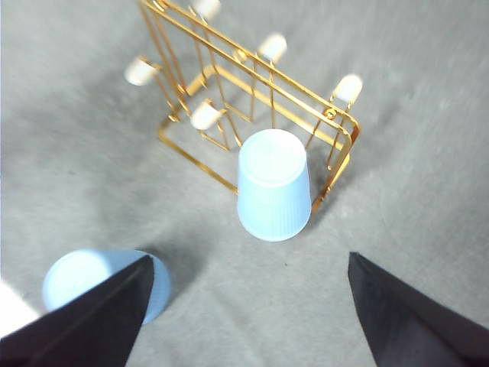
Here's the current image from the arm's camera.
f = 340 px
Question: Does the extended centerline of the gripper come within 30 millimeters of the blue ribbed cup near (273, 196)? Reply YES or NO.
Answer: NO

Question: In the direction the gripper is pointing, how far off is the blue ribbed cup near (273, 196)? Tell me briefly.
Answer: Estimated 159 millimeters.

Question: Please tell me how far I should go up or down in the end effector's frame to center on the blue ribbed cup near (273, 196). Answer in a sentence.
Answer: Shift 43 millimeters down.

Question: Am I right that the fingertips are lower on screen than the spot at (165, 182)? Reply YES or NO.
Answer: YES.

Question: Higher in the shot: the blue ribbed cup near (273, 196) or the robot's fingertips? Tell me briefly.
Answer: In the shot, the blue ribbed cup near (273, 196) appears higher than the robot's fingertips.

